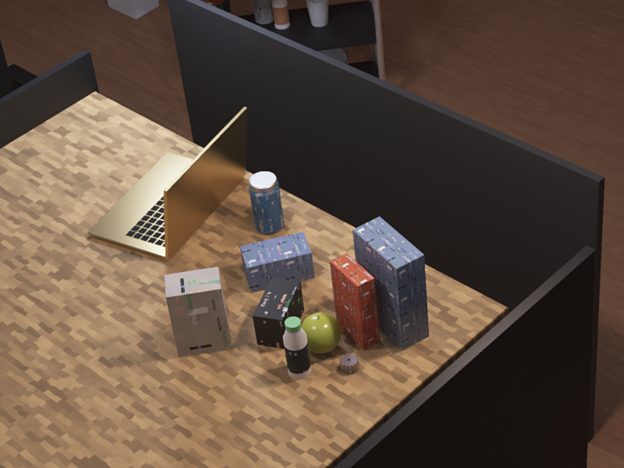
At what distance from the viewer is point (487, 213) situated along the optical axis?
125.62 inches

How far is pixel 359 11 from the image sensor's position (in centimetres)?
452.5

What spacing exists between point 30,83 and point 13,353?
2.702ft

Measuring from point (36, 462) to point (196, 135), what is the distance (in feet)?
4.806

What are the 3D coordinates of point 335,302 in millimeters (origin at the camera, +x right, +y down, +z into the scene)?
(45, 133, 2798)

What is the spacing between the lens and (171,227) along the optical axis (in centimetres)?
298.4

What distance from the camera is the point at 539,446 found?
8.962ft

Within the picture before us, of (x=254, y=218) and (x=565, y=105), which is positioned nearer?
(x=254, y=218)

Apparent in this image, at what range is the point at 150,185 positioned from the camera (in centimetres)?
322.9

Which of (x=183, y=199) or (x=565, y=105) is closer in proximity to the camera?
(x=183, y=199)

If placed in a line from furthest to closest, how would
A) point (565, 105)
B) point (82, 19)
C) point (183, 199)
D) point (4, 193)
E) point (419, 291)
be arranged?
1. point (82, 19)
2. point (565, 105)
3. point (4, 193)
4. point (183, 199)
5. point (419, 291)

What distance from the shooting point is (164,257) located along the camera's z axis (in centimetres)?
303.3

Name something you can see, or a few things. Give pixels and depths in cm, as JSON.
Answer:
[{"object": "box", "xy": [277, 260], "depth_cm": 289.9}]

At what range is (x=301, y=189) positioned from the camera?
368.2 centimetres

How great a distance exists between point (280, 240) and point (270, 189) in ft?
0.398

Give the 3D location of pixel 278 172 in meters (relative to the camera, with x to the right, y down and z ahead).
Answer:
(-0.086, -0.159, 3.715)

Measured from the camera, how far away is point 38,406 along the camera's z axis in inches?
107.99

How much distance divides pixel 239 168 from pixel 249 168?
2.041 feet
